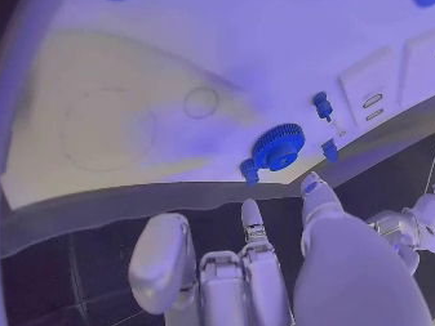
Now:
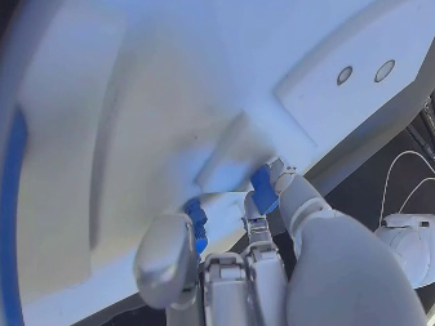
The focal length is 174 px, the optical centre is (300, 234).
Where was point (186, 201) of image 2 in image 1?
[322, 89]
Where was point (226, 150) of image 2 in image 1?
[372, 62]
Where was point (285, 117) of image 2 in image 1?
[400, 64]
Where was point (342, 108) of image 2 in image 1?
[426, 77]
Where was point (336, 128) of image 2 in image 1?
[415, 92]
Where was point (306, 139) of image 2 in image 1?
[398, 90]
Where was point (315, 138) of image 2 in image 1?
[404, 92]
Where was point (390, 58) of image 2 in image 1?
out of view
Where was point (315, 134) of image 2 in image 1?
[406, 88]
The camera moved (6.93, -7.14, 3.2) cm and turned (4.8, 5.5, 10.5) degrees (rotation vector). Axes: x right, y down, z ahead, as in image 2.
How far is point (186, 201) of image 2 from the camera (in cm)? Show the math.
Match in image 1: (322, 89)
Lens distortion: too large to triangulate
Depth ≈ 10.8 cm
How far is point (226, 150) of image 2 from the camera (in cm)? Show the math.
Match in image 1: (372, 62)
Lens distortion: too large to triangulate
Depth ≈ 8.9 cm
